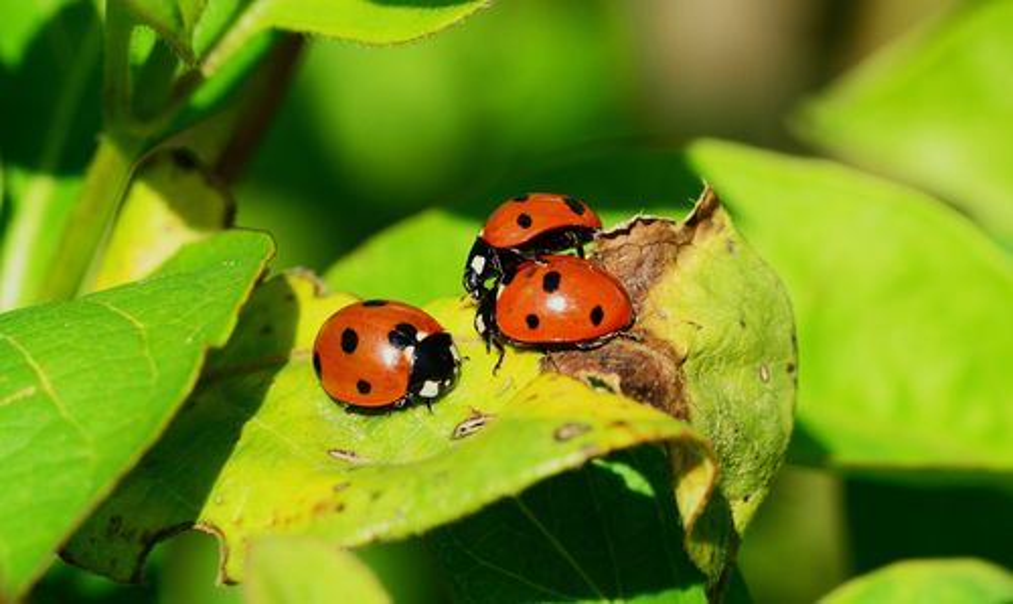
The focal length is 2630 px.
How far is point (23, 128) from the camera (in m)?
0.167
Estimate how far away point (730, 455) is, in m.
0.133
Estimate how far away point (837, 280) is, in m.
0.181
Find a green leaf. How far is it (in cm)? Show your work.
Pixel: (351, 457)
Endpoints: (71, 542), (685, 426)
Span in pixels = √((685 - 71)² + (542 - 426)²) = 625 px
Actual span ≈ 3.2 cm
Depth = focal length × actual span / span in pixels = 2630 × 3.2 / 625 = 13.5 cm
